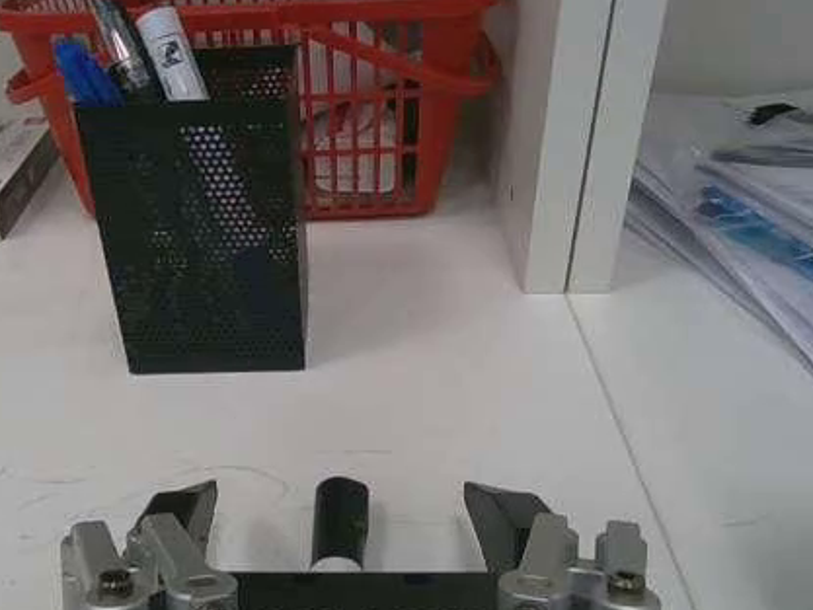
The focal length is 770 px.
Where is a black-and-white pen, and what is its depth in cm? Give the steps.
Position in the image: (334, 523)
Endpoints: (315, 521), (367, 524)
Size in the image = √((367 - 315)² + (524 - 521)²) = 52 px
True size ≈ 1.5 cm
Depth = focal length · true size / size in the image = 770 · 1.5 / 52 = 22.2 cm
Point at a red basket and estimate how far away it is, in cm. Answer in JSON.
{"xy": [353, 53], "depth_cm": 32.5}
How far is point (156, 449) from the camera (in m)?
0.262
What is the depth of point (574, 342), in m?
0.303
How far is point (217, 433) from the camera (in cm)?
26.8
